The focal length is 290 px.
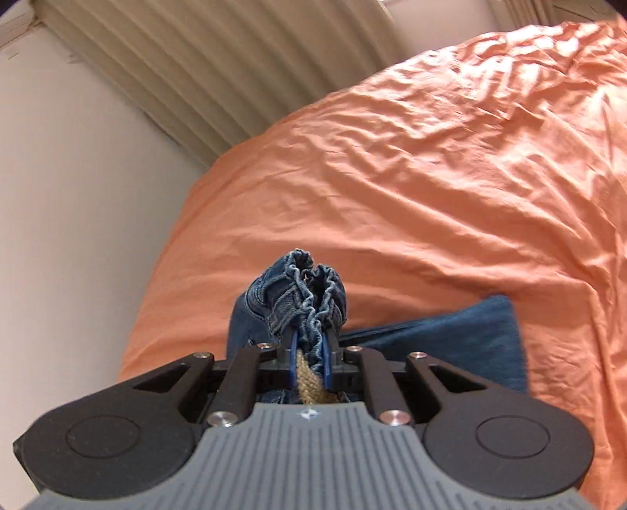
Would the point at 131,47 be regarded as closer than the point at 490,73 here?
No

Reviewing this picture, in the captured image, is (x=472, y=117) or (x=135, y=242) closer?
(x=472, y=117)

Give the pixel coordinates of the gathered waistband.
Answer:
(313,290)

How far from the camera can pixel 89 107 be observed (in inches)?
40.96

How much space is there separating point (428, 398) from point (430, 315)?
282mm

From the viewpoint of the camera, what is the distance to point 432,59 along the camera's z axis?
25.31 inches

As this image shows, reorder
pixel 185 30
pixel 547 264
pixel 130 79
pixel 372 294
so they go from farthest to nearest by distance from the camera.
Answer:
1. pixel 130 79
2. pixel 185 30
3. pixel 372 294
4. pixel 547 264

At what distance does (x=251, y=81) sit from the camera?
3.929 ft

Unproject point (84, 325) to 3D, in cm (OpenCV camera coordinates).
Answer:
(-95.3, 25.1, 92.1)

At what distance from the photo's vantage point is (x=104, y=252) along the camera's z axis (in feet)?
3.509

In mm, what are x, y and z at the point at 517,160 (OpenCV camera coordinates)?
(310, -159, 338)

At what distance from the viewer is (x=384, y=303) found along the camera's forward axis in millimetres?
364

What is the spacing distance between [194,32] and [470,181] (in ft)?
4.504

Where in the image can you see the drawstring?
[309, 383]

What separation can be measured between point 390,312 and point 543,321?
19.2 centimetres

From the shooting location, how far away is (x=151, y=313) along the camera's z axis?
78.3 centimetres

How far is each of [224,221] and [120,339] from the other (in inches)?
31.26

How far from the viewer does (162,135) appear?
57.57 inches

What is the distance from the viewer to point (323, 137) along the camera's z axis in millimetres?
693
